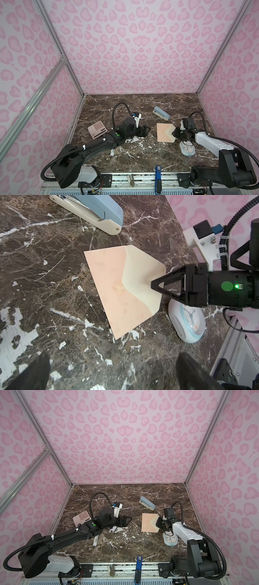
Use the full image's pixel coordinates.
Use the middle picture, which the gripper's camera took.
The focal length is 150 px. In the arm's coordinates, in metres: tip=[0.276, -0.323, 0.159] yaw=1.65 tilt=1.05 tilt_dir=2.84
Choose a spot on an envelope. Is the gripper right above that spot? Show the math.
Envelope: at (113, 288)
Going straight down, the gripper lands at: (49, 360)
Gap right in the picture ≈ 0.097 m
Gap up in the picture ≈ 0.116 m
Picture right, in the arm's axes = (cos(yaw), sin(yaw)) = (cos(1.65), sin(1.65)) = (-0.079, 0.997)
Picture up, in the arm's axes = (-sin(yaw), cos(yaw)) = (-0.997, -0.079)
Move = gap right × picture right + gap up × picture up = 0.097 × (-0.079, 0.997) + 0.116 × (-0.997, -0.079) = (-0.123, 0.088) m
Goal = tip + move = (0.276, -0.323) + (-0.123, 0.088) = (0.153, -0.235) m
Length of the move = √((-0.123)² + 0.088²) = 0.151 m
Lined up (within 0.02 m)? 0.151 ≥ 0.02, so no
